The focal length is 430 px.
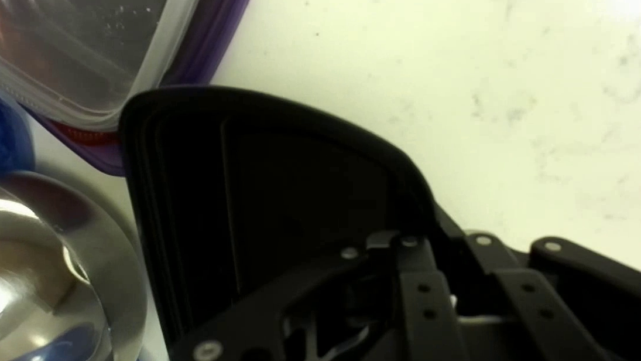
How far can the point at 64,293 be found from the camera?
0.344 meters

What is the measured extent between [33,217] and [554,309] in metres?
0.352

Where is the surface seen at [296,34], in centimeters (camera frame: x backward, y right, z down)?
(-28.0, -1.5, -9.4)

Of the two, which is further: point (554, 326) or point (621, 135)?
point (621, 135)

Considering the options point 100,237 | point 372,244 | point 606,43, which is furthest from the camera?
point 100,237

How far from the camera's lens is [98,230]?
0.300 m

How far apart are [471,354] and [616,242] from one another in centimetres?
22.3

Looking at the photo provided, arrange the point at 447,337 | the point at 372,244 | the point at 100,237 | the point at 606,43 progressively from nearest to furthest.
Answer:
1. the point at 447,337
2. the point at 372,244
3. the point at 606,43
4. the point at 100,237

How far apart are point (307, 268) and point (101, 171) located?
284 millimetres

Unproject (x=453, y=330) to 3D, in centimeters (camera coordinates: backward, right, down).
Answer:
(-8.1, 2.6, 2.9)

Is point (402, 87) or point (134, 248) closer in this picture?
point (402, 87)

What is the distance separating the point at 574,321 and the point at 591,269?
31 millimetres

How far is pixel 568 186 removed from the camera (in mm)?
250

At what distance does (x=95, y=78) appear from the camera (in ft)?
0.998

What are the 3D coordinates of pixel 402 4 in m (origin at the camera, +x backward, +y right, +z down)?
(-0.255, 0.049, -0.104)

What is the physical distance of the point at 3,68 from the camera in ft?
1.007

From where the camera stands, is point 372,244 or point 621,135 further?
point 621,135

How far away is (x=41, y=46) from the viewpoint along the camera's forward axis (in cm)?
31.0

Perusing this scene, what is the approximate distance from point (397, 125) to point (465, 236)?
0.156 meters

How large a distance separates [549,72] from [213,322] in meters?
0.230

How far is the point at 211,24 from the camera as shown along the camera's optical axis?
27.8 centimetres

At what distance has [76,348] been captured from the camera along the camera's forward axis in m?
0.336

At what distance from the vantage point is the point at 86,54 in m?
0.306
